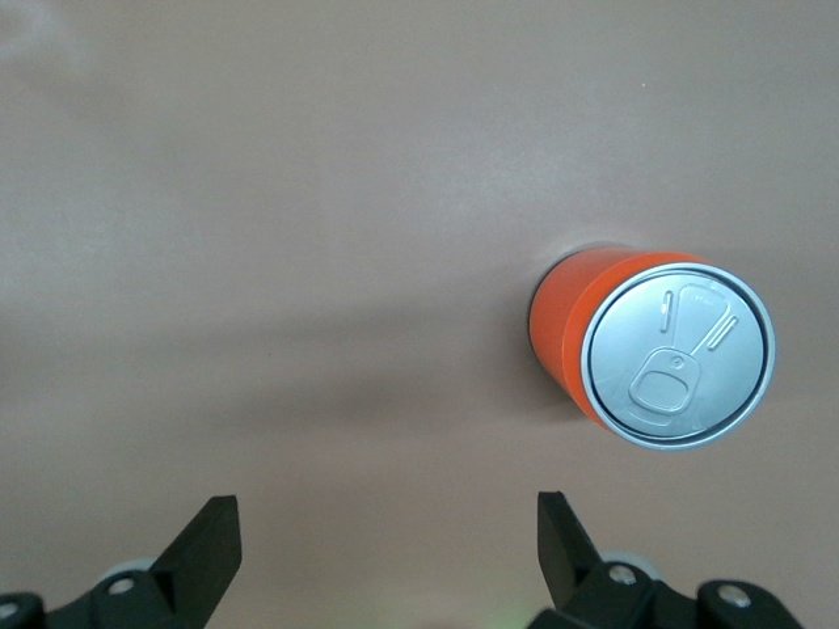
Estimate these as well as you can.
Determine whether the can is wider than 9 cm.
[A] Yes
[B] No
[A] Yes
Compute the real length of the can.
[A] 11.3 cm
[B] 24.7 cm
[B] 24.7 cm
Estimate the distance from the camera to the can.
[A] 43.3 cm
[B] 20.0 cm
[A] 43.3 cm
